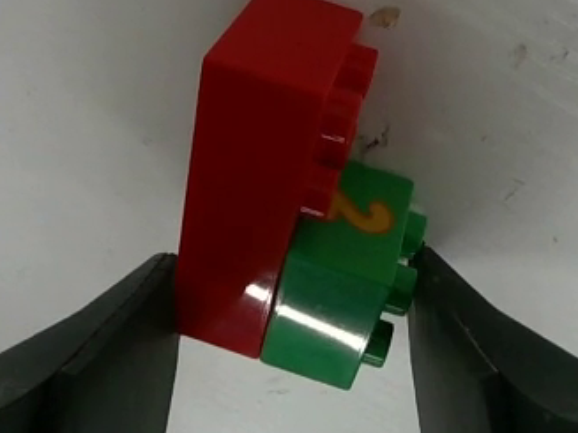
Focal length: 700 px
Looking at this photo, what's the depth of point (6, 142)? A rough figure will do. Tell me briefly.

17 cm or so.

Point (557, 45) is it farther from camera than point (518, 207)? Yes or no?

no

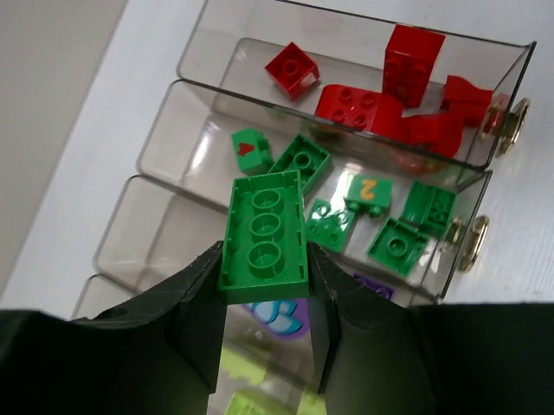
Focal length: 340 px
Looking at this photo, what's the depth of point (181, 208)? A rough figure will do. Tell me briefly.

31 cm or so.

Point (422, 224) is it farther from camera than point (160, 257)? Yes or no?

no

